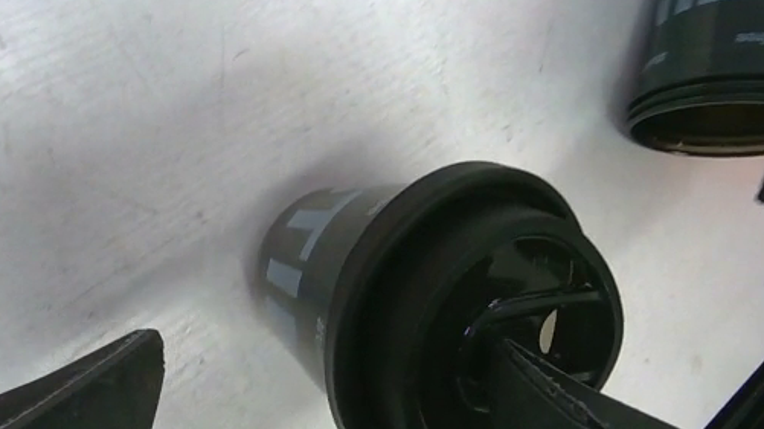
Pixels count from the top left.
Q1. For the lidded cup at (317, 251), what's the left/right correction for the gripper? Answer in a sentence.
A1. I'd say 0.3 centimetres to the left.

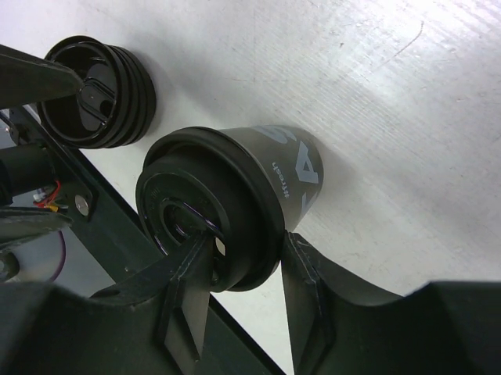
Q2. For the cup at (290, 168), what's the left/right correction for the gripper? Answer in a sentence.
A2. I'd say 2.4 centimetres to the right.

